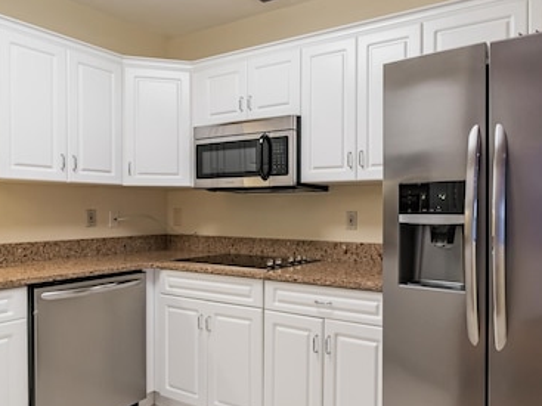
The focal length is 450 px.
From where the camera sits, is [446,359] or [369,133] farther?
[369,133]

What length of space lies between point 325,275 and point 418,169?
804 millimetres

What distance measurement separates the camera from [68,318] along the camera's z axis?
2410 millimetres

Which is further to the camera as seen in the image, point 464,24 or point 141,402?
point 141,402

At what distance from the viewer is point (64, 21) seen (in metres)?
3.22

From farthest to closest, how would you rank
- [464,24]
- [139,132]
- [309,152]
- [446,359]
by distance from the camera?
[139,132] → [309,152] → [464,24] → [446,359]

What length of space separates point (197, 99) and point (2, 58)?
1063mm

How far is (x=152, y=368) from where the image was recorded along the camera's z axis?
9.25 ft

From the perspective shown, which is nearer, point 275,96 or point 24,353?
point 24,353

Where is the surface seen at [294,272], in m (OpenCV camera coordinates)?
(0.13, 0.37, 2.33)

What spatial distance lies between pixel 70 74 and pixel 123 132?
45cm

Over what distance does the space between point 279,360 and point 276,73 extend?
64.5 inches

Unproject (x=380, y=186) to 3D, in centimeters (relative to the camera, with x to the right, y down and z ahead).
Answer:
(67, -10, 264)

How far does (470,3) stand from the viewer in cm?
202

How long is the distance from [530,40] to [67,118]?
2.49 meters

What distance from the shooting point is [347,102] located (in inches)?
95.0

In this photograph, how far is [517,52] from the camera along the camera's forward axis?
1.42 metres

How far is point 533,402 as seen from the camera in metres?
1.34

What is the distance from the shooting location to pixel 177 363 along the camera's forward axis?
8.92ft

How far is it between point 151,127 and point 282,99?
3.21ft

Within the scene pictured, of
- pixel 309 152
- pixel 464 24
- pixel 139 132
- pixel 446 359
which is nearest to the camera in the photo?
pixel 446 359

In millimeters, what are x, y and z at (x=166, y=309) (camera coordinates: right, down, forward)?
(-616, 646, 2774)

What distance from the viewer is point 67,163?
111 inches
